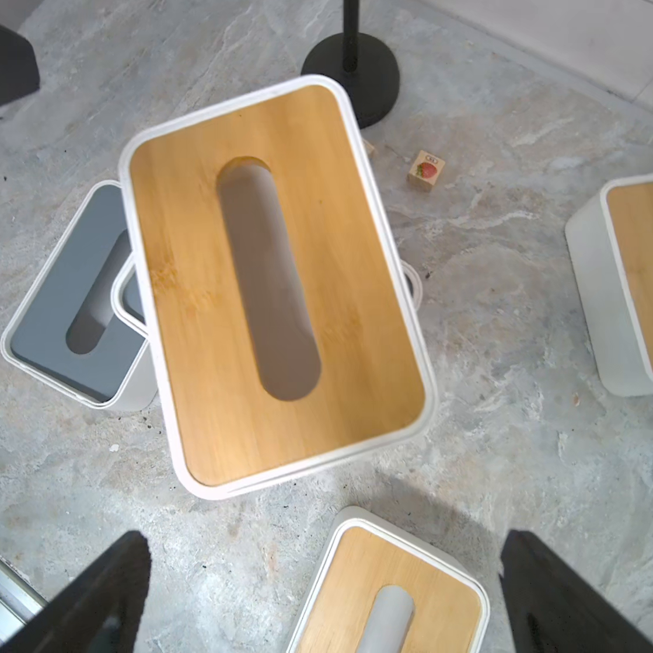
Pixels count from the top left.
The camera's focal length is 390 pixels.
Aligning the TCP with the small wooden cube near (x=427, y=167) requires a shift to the right.
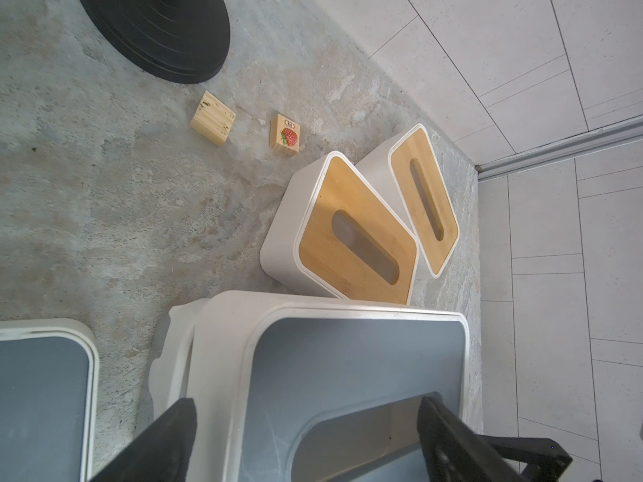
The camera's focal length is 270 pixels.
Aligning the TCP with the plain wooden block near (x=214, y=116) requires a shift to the left.
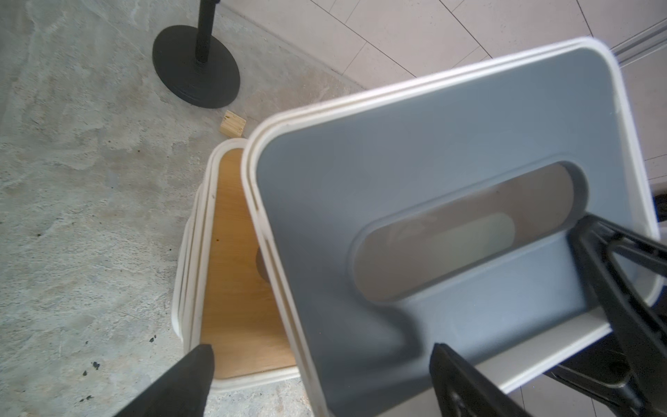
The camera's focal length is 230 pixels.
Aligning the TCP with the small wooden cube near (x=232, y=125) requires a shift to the left.
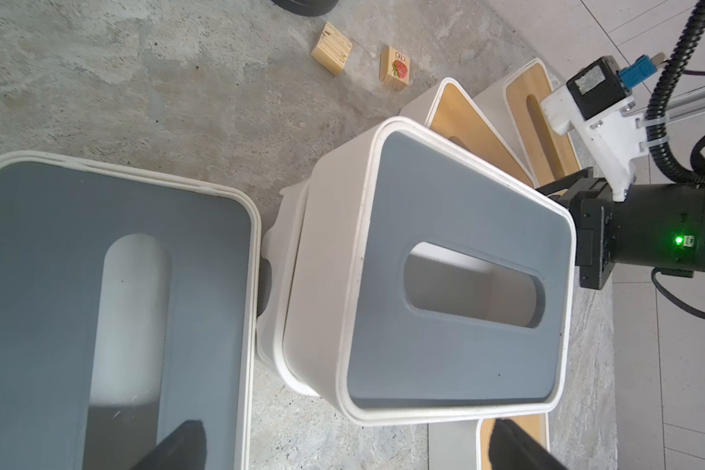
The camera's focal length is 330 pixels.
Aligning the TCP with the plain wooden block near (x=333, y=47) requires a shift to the left.
